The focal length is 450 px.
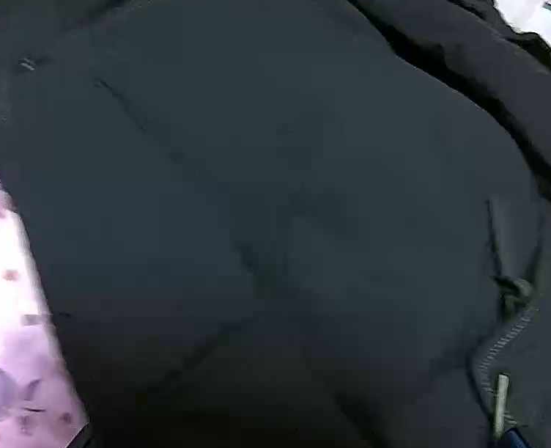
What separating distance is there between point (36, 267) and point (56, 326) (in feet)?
0.065

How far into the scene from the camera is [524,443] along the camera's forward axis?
8.7 cm

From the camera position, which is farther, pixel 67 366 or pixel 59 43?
pixel 59 43

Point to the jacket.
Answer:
[300, 210]

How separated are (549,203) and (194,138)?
276mm

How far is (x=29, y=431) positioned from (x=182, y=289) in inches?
2.22

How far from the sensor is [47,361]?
4.14 inches

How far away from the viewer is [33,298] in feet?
0.372

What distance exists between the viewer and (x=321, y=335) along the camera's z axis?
4.83 inches

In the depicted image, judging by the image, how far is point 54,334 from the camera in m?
0.108

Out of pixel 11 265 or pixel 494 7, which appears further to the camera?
pixel 494 7

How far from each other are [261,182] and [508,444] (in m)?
0.104

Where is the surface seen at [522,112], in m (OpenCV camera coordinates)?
(0.195, -0.098, 0.321)

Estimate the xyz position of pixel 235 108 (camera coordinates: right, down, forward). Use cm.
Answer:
(-1.4, -4.1, 15.5)

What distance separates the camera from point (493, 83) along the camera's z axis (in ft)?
1.086

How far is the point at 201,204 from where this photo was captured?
13.3 centimetres

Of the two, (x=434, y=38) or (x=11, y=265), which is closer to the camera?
(x=11, y=265)

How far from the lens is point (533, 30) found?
2.532ft
